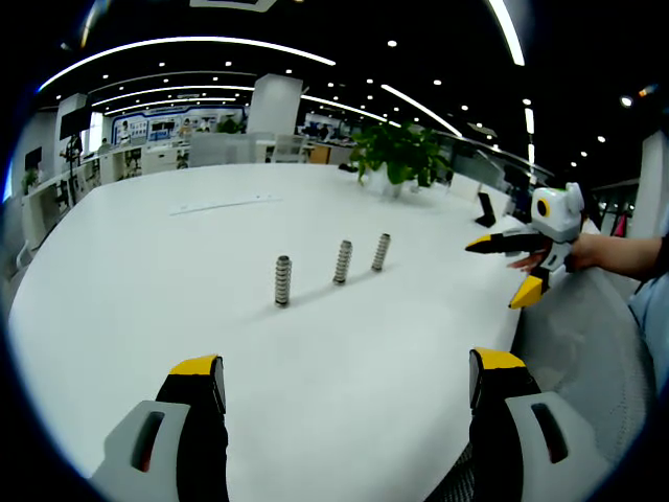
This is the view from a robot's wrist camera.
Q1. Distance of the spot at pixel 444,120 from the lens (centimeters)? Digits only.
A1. 508.1

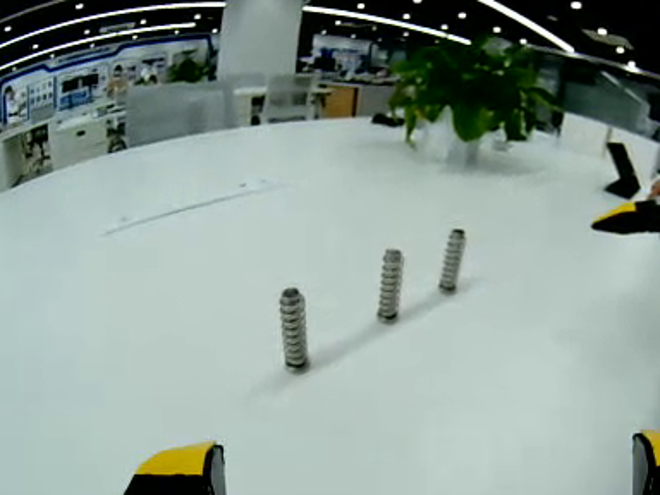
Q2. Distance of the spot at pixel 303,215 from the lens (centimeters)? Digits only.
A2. 46.9

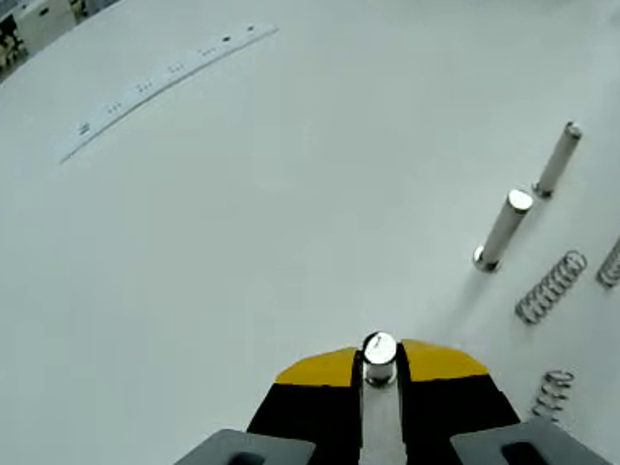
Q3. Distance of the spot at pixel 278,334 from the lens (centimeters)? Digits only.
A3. 18.1

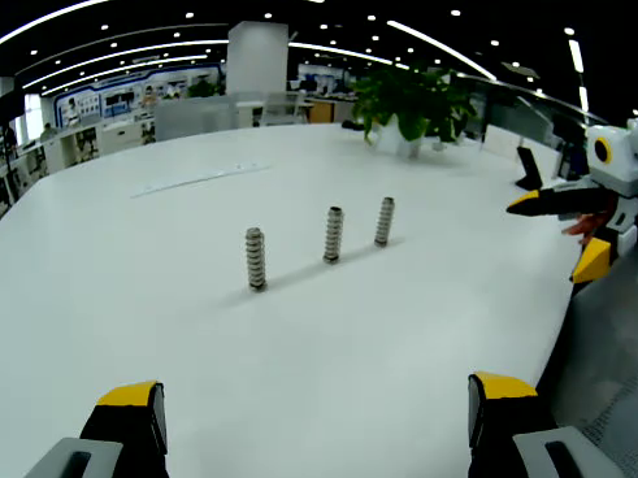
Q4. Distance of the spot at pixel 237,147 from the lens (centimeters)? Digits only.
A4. 74.0

